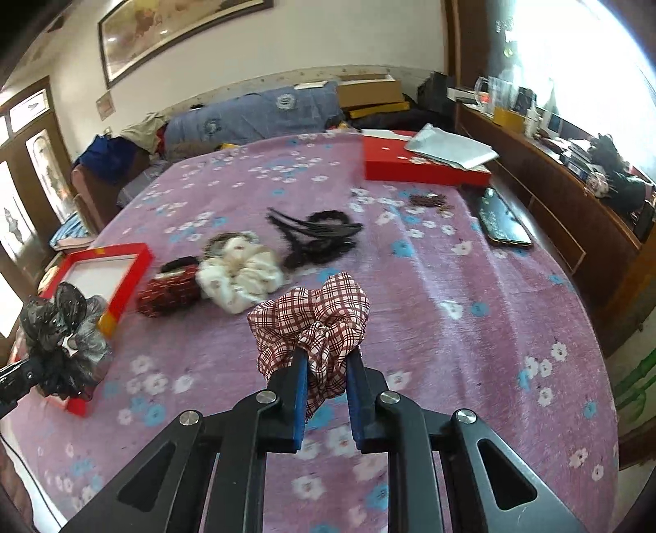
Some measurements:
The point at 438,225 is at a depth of 30.6 centimeters.
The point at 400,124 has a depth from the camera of 100.7 centimeters.
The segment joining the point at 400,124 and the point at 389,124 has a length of 5.7 centimeters.
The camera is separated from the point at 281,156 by 52.9 centimeters.
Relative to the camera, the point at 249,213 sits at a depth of 36.2 centimeters.
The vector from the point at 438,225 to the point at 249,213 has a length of 27.3 centimeters.
